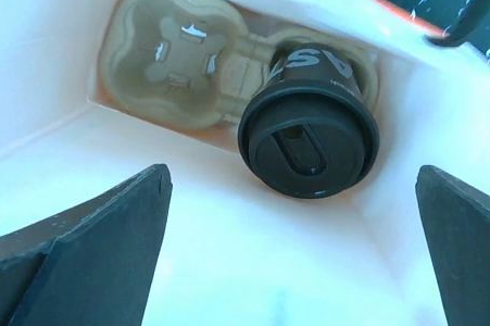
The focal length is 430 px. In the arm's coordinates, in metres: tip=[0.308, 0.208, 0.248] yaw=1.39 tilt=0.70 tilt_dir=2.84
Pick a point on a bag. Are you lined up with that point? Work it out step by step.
Bag: pixel (321, 285)
Spot straight below the gripper: (276, 118)
Gap right in the picture ≈ 0.015 m
Gap up in the picture ≈ -0.067 m
Picture right, in the arm's axes = (cos(yaw), sin(yaw)) = (cos(1.39), sin(1.39)) = (0.180, 0.984)
Picture up, in the arm's axes = (-sin(yaw), cos(yaw)) = (-0.984, 0.180)
Move = gap right * picture right + gap up * picture up = 0.015 * (0.180, 0.984) + (-0.067) * (-0.984, 0.180) = (0.069, 0.003) m
Goal = tip + move = (0.308, 0.208) + (0.069, 0.003) = (0.377, 0.211) m
Length of the move = sqrt(0.069^2 + 0.003^2) = 0.069 m
Lined up (within 0.02 m)? 0.069 >= 0.02, so no
